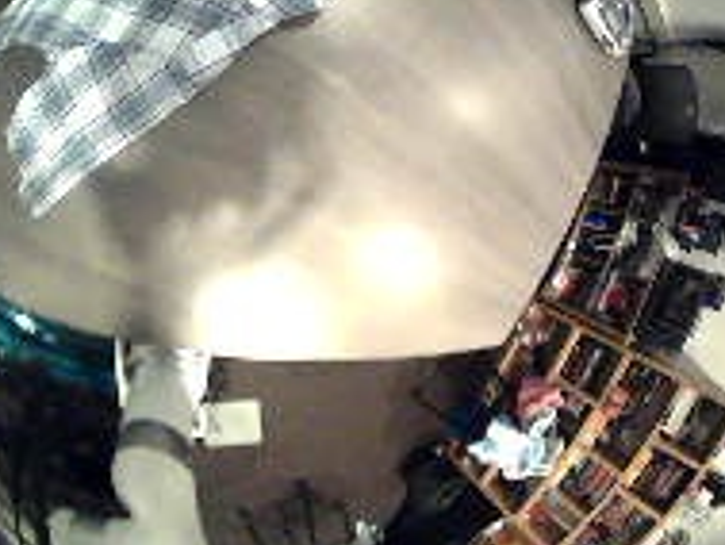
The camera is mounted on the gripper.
Seen from the camera, which is farther off, the spot at pixel column 569, row 508 or the spot at pixel column 266, row 351? Answer in a sentence.
Of the spot at pixel column 569, row 508 and the spot at pixel column 266, row 351, the one sitting further away is the spot at pixel column 569, row 508.

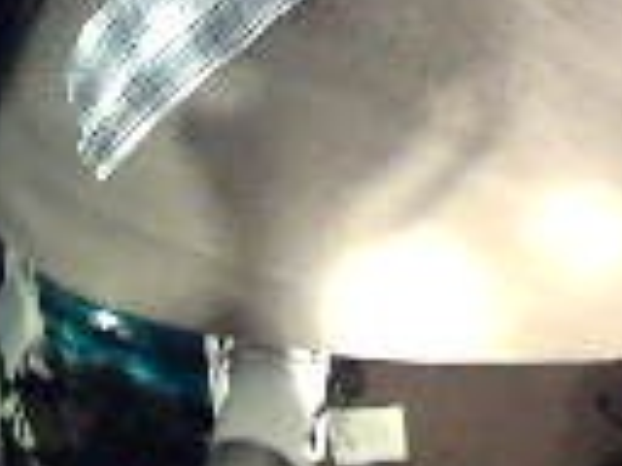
Seen from the camera, which is farther off, the spot at pixel column 507, row 449 or the spot at pixel column 430, row 31? Answer in a sentence.
Of the spot at pixel column 507, row 449 and the spot at pixel column 430, row 31, the one sitting further away is the spot at pixel column 507, row 449.

